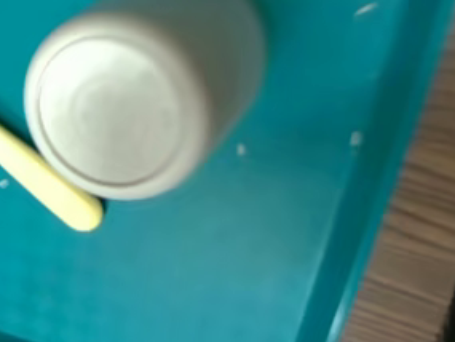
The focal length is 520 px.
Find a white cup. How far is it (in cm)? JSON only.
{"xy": [146, 71], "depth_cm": 13.8}
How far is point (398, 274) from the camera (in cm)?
23.8
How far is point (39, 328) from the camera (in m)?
0.291
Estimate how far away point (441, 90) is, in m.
0.210
